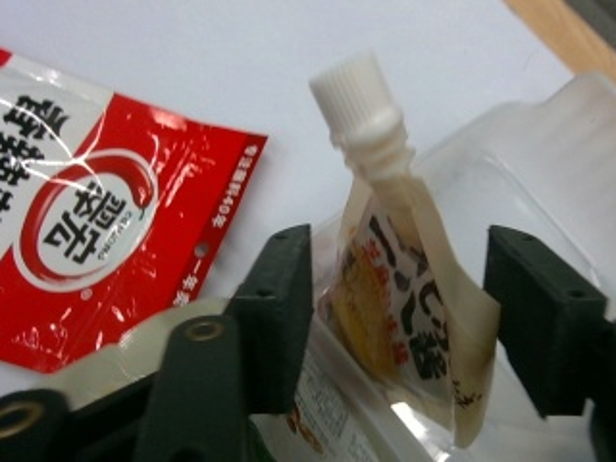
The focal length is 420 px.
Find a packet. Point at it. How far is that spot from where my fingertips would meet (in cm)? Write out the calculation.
Where the fingertips would meet: at (396, 262), depth ≈ 11.2 cm
Packet: at (101, 181), depth ≈ 23.4 cm
Forward = object depth - fingertip depth = 23.4 - 11.2 = 12.2 cm
Right of the fingertips ≈ -15.6 cm
Down from the fingertips ≈ -3.7 cm
Total distance = √(forward² + right² + down²) = √(12.2² + (-15.6)² + (-3.7)²) = 20.1 cm
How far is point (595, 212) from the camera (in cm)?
26.3
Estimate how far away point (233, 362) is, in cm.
6.1
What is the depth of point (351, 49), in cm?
30.5
